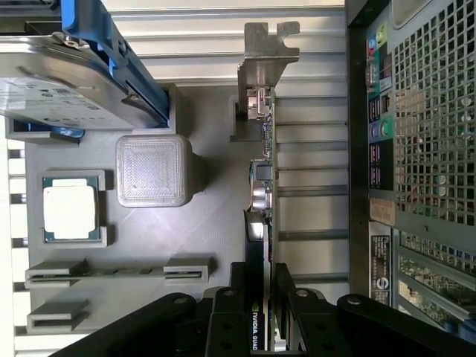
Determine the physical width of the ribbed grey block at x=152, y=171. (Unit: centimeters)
3 centimeters.
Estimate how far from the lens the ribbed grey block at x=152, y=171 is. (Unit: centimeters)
12 centimeters.
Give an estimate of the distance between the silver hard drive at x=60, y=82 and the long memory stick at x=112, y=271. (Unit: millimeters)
165 millimeters.
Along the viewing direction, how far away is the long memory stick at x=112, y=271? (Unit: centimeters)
25 centimeters.
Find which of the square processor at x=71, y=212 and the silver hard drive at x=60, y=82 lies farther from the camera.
The square processor.
